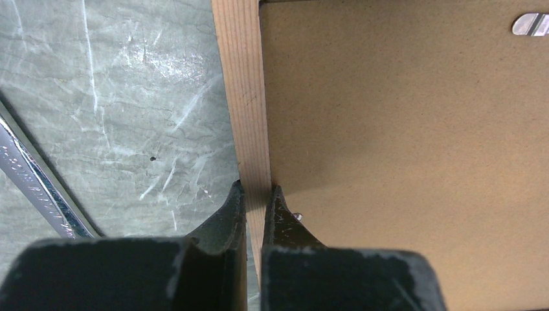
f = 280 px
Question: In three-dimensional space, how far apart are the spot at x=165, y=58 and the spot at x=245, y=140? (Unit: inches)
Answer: 1.8 in

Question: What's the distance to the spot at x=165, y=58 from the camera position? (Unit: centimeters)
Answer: 11.3 cm

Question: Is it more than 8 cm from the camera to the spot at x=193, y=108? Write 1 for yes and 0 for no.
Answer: 1

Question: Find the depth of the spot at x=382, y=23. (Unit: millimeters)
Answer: 101 mm

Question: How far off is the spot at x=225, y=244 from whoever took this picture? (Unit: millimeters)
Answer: 74 mm

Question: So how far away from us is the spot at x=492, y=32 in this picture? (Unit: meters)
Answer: 0.104 m

